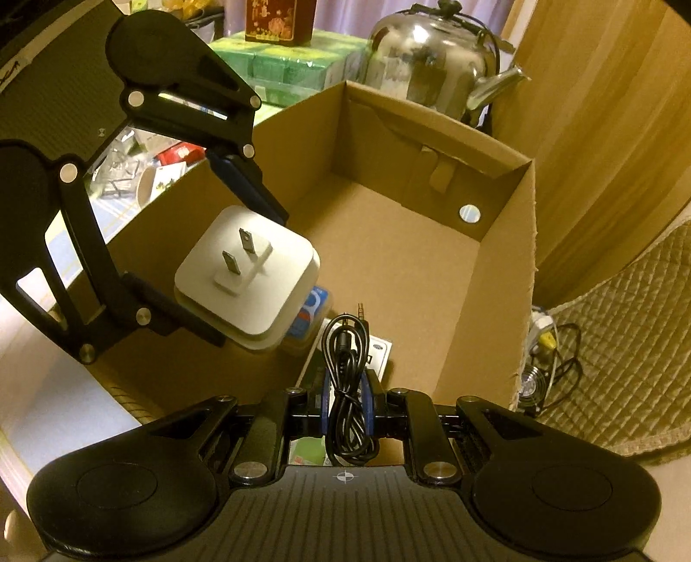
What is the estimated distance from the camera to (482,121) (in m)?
0.409

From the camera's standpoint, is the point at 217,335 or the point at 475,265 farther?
the point at 475,265

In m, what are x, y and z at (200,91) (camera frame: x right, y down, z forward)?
(-0.066, -0.099, 0.119)

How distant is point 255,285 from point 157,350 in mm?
116

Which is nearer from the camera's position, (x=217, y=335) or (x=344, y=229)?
(x=217, y=335)

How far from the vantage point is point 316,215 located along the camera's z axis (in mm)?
324

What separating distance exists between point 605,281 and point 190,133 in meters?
0.739

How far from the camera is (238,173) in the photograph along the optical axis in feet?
0.496

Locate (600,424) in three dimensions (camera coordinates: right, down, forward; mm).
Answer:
(423, 201, 378)

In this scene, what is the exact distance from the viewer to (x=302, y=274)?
161mm

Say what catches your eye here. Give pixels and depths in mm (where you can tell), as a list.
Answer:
- steel kettle (436, 56): 344 mm
- box (488, 281)
- coiled black audio cable (347, 389)
- blue-and-white packet (309, 317): 232 mm
- red tin (278, 21)

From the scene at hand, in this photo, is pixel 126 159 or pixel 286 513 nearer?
pixel 286 513

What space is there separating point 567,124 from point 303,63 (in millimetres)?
429

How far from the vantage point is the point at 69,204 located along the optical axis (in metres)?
0.089

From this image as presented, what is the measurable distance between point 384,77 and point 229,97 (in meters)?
0.376

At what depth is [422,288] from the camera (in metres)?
0.297

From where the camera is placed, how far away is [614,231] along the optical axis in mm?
445

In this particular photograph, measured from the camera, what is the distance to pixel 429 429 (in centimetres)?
7.3
